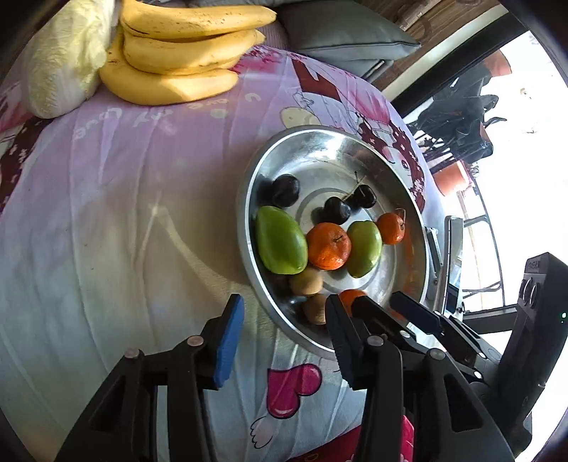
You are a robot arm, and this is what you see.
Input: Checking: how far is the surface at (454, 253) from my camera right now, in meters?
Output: The camera is 0.246 m from the surface at (454, 253).
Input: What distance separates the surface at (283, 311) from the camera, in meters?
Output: The surface at (283, 311) sits about 0.156 m away.
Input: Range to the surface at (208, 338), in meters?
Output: It's 0.081 m away.
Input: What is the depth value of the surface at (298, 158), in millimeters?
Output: Close to 211 mm.
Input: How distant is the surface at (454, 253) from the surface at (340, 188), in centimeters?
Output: About 20.1 cm.
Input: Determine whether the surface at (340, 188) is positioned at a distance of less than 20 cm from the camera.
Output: no
